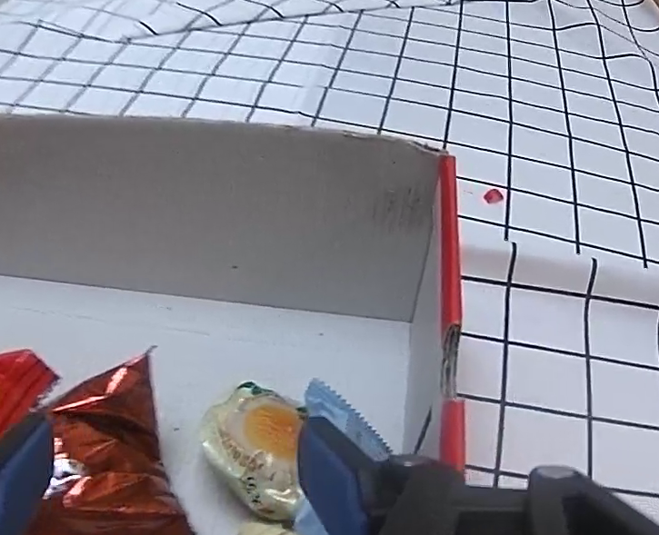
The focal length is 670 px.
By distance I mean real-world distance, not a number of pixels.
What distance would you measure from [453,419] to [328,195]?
5.38 inches

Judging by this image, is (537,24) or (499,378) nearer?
(499,378)

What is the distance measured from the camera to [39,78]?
513 mm

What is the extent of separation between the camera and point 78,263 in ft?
1.121

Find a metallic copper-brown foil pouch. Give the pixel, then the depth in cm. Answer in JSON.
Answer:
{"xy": [113, 470], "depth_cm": 22.5}

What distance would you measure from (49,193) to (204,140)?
89 millimetres

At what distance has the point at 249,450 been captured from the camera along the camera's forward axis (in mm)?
257

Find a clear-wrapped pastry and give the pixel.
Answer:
(260, 444)

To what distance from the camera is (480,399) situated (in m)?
0.322

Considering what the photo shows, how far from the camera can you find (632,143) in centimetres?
48.4

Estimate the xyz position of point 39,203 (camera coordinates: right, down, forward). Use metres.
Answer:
(-0.143, -0.033, 0.315)

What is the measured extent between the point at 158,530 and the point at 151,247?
155 mm

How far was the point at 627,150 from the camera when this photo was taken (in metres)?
0.477

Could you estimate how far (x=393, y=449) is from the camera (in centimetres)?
30.2

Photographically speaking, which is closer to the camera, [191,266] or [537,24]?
[191,266]

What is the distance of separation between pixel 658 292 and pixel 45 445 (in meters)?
0.339

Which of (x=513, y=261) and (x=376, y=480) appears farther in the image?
(x=513, y=261)

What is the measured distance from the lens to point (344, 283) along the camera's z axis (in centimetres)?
33.4

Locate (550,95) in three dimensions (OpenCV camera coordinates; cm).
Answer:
(18.6, -13.7, 52.4)

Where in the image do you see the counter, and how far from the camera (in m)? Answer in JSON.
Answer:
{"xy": [648, 379], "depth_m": 0.333}
